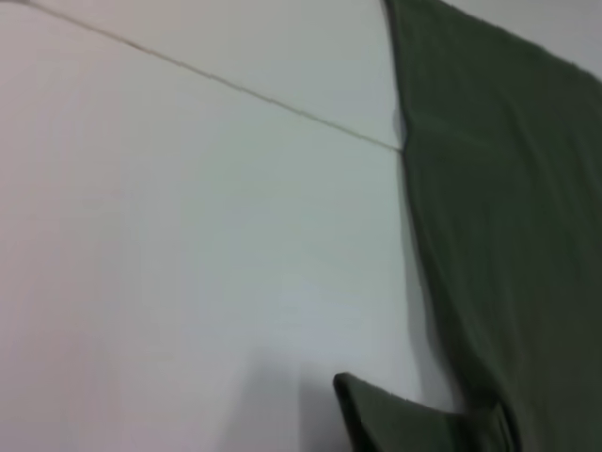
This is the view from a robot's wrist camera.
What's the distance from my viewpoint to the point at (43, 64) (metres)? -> 0.284
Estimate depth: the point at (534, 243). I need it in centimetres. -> 38.6
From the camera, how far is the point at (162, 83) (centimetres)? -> 31.5
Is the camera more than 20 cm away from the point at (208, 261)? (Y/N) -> Y
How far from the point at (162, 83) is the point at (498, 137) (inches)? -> 10.4
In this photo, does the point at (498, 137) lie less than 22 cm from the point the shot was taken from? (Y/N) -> N
